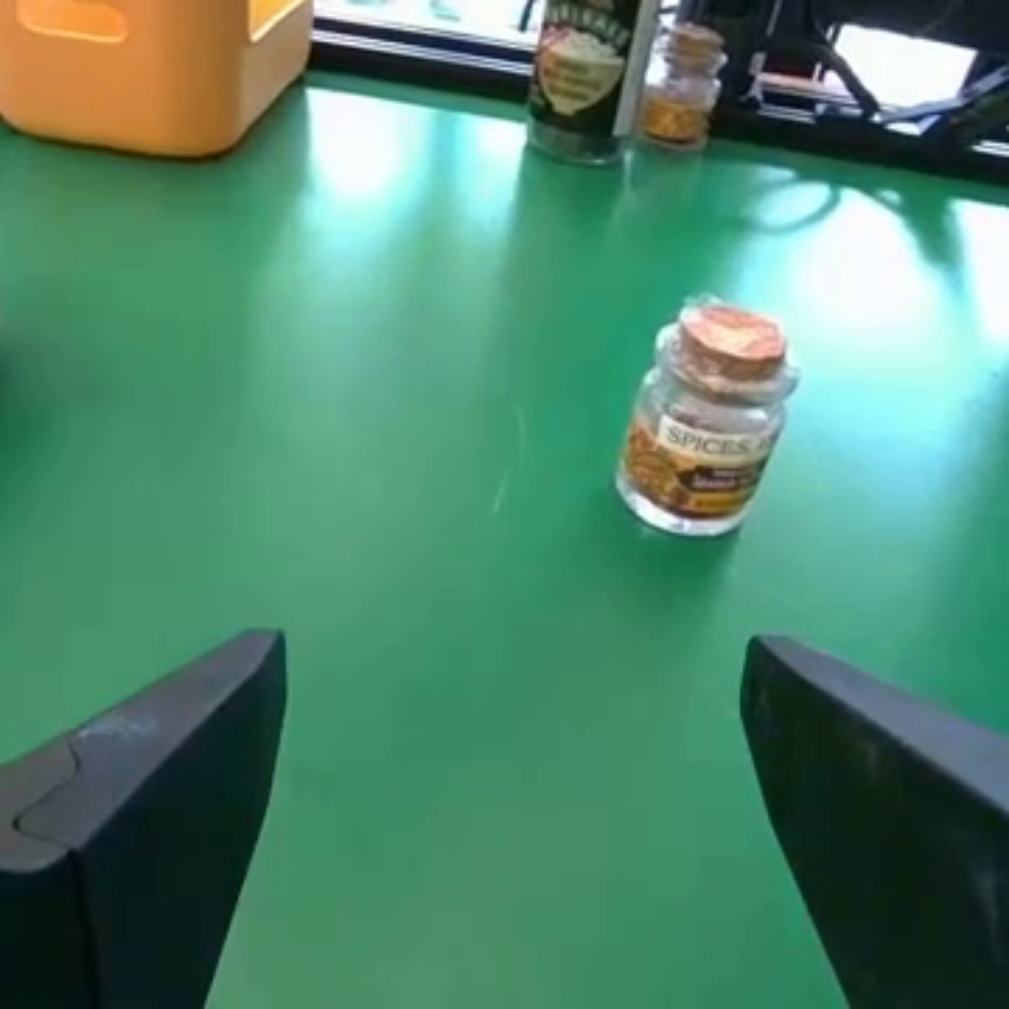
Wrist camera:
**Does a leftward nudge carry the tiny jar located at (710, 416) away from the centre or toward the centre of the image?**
Toward the centre

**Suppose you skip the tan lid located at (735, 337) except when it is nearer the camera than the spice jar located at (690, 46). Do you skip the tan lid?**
No

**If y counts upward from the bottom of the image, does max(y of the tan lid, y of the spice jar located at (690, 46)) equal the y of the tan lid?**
No

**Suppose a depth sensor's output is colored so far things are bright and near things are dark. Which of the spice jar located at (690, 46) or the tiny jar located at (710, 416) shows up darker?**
The tiny jar

